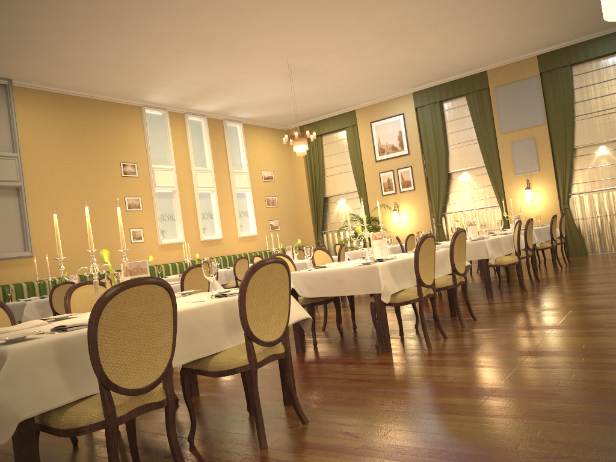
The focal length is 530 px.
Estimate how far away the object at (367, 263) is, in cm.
469.1
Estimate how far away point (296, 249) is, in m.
8.883
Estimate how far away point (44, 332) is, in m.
2.371
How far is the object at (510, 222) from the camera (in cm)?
1018.9
